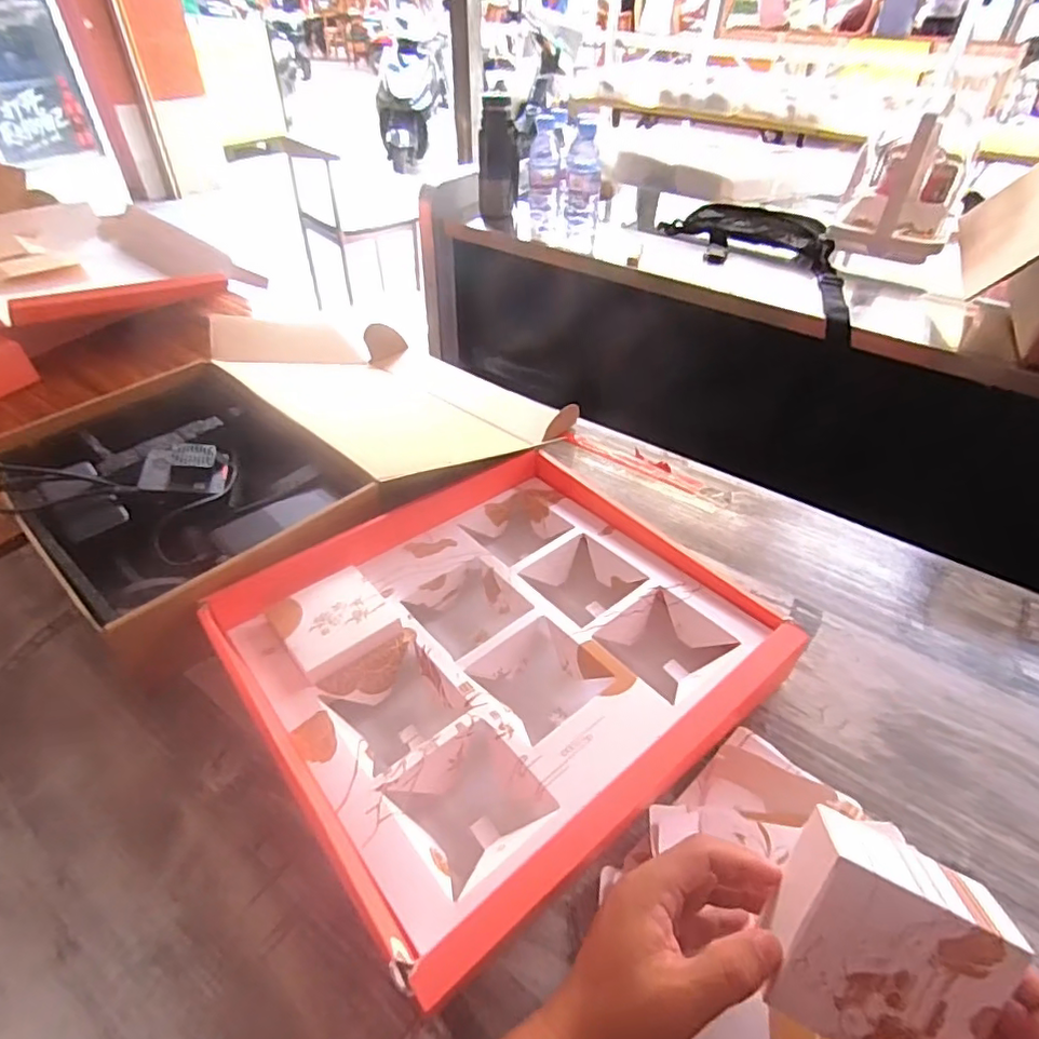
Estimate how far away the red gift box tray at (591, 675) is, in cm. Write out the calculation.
Edge pixels: (400, 989), (791, 621)
True span ~ 46.0 cm
Apparent span = sqrt((791 - 400)**2 + (989 - 621)**2) = 537 px
Focal length ~ 610 px
Distance from the camera = focal length * true span / apparent span = 610 * 46.0 / 537 = 52.3 cm
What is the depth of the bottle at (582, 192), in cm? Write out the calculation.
Edge pixels: (586, 118), (582, 250)
True span ~ 24.4 cm
Apparent span = sqrt((586 - 582)**2 + (250 - 118)**2) = 132 px
Distance from the camera = focal length * true span / apparent span = 610 * 24.4 / 132 = 112.8 cm
